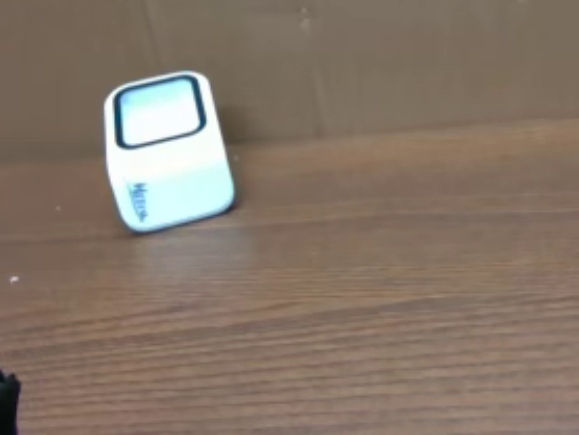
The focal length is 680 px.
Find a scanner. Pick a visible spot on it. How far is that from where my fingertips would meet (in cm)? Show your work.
Where the fingertips would meet: at (371, 405), depth ≈ 9.5 cm
Scanner: at (165, 150), depth ≈ 51.9 cm
Ahead = object depth - fingertip depth = 51.9 - 9.5 = 42.4 cm
Right of the fingertips ≈ -15.9 cm
Down from the fingertips ≈ -4.0 cm
Total distance = √(ahead² + right² + down²) = √(42.4² + (-15.9)² + (-4.0)²) = 45.5 cm
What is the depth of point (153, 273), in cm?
47.7
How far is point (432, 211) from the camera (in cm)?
49.9
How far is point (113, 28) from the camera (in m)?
0.646
